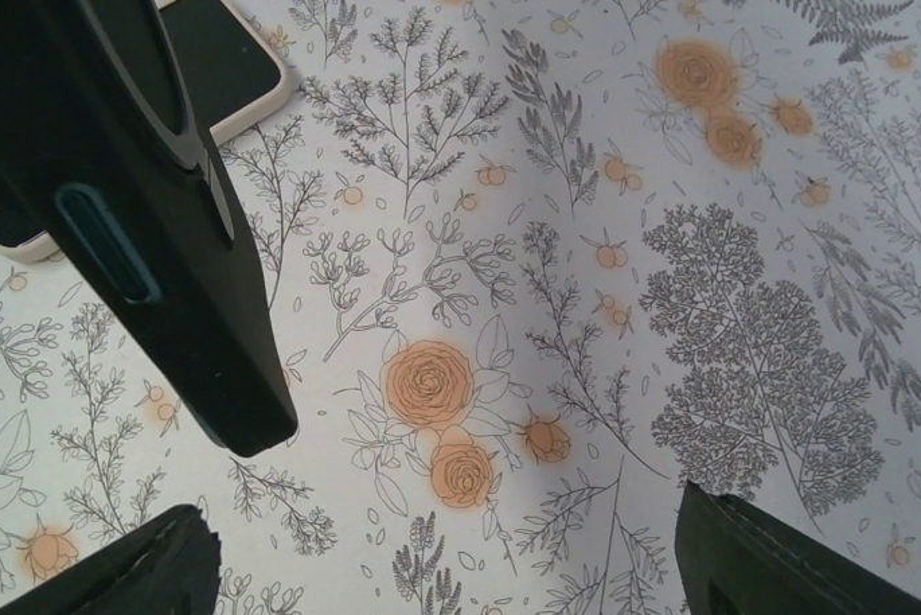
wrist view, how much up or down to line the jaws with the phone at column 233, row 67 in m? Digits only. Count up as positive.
0.066

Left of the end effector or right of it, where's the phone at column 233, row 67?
left

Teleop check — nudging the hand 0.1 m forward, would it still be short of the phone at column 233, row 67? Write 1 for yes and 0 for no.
1

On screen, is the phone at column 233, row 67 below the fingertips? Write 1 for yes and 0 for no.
0

